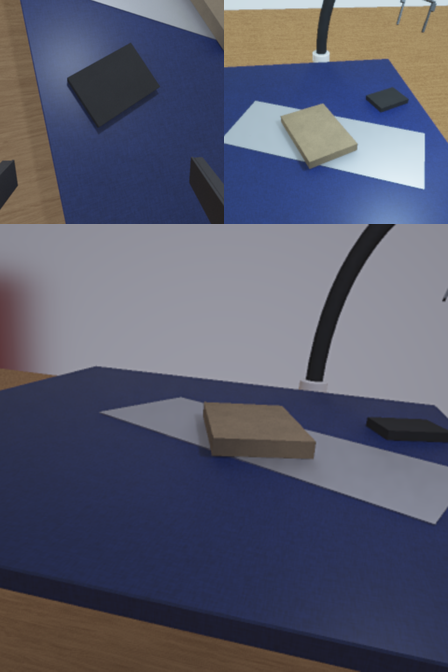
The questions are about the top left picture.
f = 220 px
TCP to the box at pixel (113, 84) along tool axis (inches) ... 11.2
